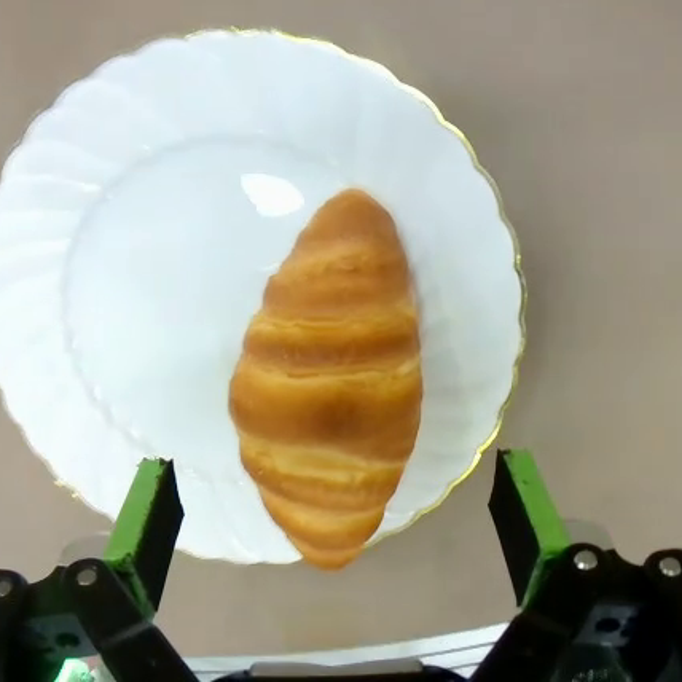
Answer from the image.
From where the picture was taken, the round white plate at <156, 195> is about 8.0 inches away.
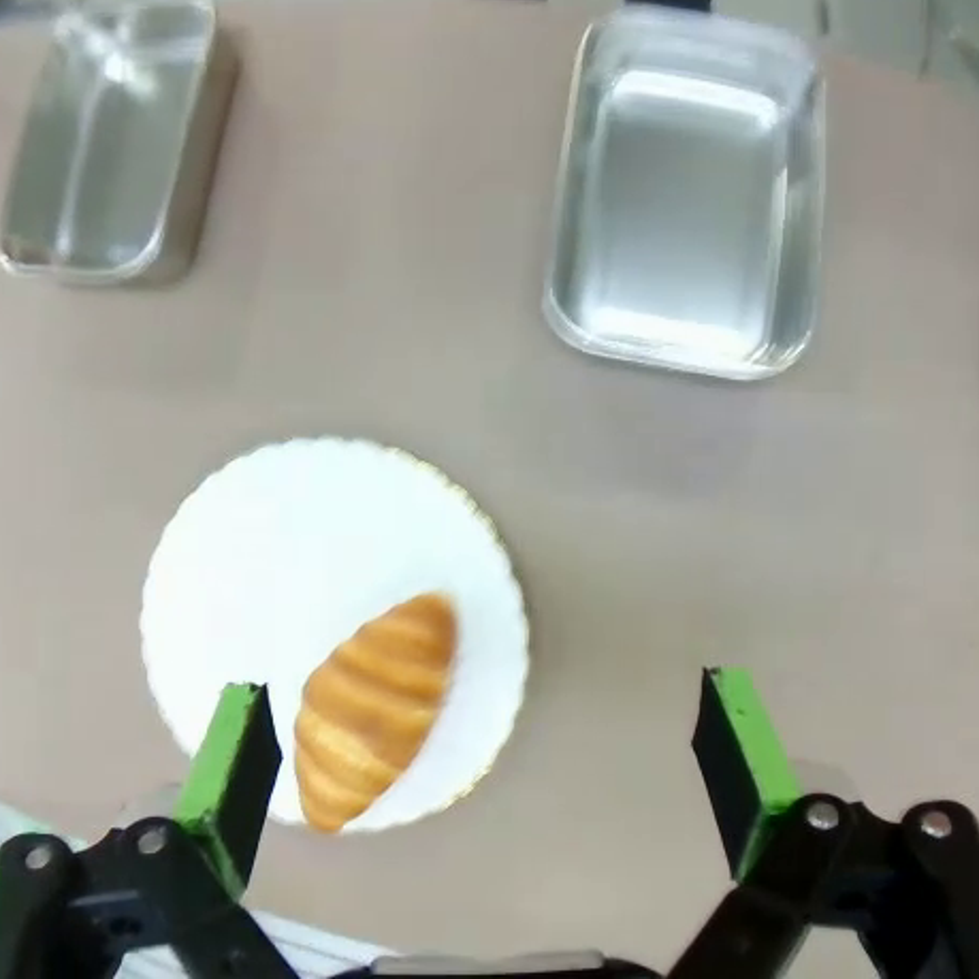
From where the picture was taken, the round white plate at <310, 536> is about 16.1 inches away.
